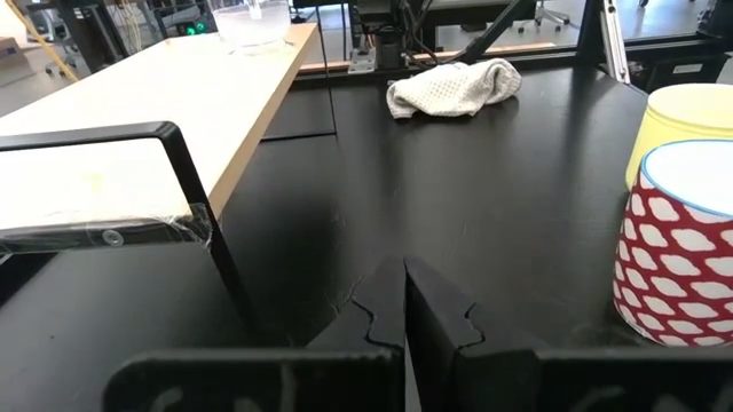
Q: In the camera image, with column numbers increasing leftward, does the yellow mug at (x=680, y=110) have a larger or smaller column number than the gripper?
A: smaller
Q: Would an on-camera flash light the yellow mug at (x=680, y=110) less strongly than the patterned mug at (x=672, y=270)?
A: yes
